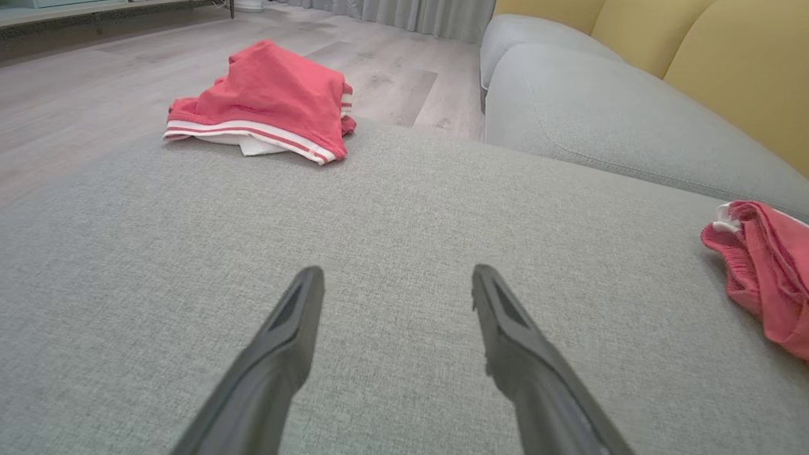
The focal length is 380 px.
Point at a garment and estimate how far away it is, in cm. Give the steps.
Location: (273, 108)
Edge pixels: (255, 154), (276, 46)
Size in the image = √((276 − 255)² + (154 − 46)²) = 110 px
True size ≈ 9.4 cm
Distance = focal length × true size ÷ size in the image = 380 × 9.4 ÷ 110 = 32.5 cm
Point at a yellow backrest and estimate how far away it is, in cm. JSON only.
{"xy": [785, 56], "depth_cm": 85.8}
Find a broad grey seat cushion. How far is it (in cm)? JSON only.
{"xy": [82, 314], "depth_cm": 18.5}
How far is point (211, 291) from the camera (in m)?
0.20
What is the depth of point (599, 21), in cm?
225.8
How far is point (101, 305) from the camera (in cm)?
19.0
